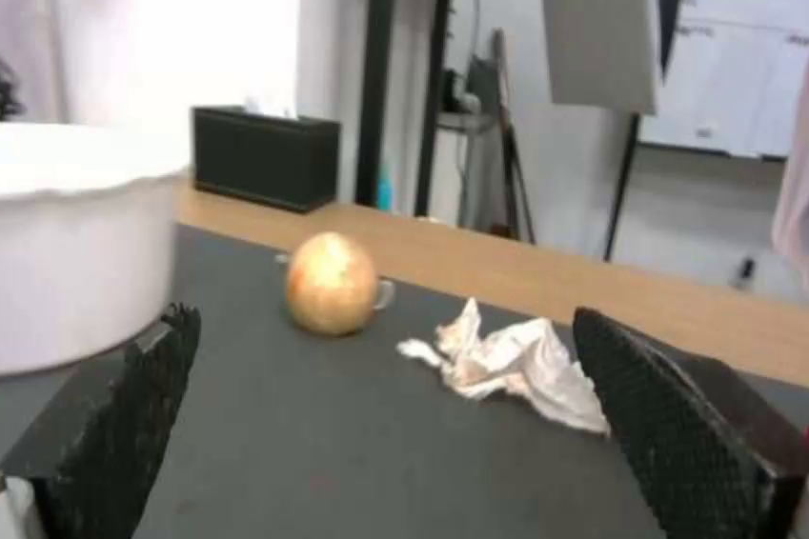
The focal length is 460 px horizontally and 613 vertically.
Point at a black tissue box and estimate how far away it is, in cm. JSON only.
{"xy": [267, 157], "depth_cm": 69.3}
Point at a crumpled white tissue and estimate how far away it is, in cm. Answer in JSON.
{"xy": [508, 363], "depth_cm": 32.8}
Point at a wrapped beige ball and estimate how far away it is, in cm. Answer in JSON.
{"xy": [332, 284], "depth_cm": 36.2}
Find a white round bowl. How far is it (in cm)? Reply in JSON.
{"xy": [23, 242], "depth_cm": 26.1}
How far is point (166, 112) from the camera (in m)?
0.875
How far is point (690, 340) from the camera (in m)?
0.458
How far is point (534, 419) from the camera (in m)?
0.315
